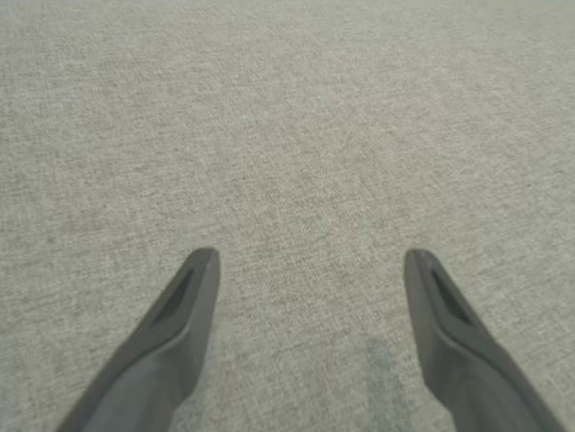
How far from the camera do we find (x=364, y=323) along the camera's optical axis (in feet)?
0.408

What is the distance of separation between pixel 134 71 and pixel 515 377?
18.5 cm

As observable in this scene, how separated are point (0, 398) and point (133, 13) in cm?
20.9

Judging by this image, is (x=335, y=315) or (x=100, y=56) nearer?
(x=335, y=315)

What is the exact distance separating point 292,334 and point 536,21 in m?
0.311

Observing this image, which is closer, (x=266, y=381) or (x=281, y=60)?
(x=266, y=381)

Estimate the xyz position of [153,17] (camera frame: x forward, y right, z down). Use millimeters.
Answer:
(246, -70, -104)

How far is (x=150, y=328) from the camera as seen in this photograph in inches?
3.24

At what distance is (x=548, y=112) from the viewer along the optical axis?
21.8 centimetres

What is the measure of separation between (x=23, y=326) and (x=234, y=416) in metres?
0.056

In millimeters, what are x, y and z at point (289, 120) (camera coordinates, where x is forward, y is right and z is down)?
(185, 1, -38)

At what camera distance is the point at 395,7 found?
304mm

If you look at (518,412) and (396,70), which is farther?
(396,70)

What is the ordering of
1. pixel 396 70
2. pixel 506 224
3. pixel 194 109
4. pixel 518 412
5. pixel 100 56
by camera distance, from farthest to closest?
pixel 396 70, pixel 100 56, pixel 194 109, pixel 506 224, pixel 518 412

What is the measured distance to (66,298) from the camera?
0.118 meters

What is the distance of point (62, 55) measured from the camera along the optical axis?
203mm

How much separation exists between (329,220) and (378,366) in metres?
0.050

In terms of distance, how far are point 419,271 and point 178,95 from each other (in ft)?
0.434

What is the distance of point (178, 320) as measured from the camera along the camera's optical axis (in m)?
0.084

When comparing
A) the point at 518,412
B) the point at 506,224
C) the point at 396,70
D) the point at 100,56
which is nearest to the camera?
the point at 518,412

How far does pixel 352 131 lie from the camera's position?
184 millimetres

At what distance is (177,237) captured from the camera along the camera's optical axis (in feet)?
0.446

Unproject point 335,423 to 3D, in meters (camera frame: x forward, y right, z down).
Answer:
(0.105, 0.011, 0.049)
